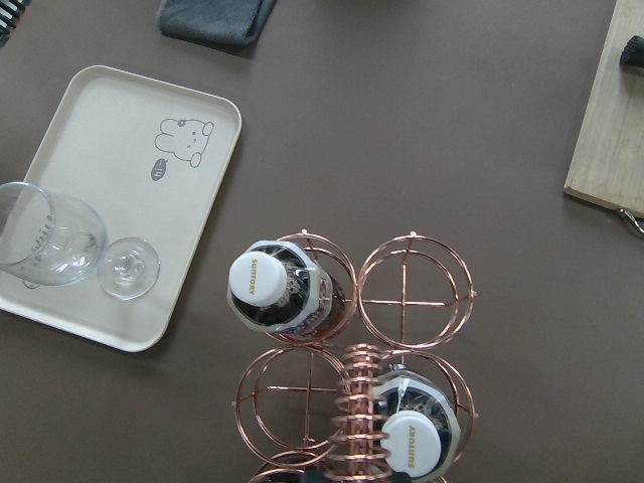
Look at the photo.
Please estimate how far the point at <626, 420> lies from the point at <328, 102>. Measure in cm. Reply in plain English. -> I get 47.6 centimetres.
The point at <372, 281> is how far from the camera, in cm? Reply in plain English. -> The point at <372, 281> sits about 51.9 centimetres away.
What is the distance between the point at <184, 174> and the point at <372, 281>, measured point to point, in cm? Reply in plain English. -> approx 25.2 centimetres
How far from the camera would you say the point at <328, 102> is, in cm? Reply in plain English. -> Close to 56.8 centimetres.
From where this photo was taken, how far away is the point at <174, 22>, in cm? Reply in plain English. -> Approximately 58.4 centimetres.
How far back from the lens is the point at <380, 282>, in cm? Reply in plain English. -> Its depth is about 51.9 centimetres.
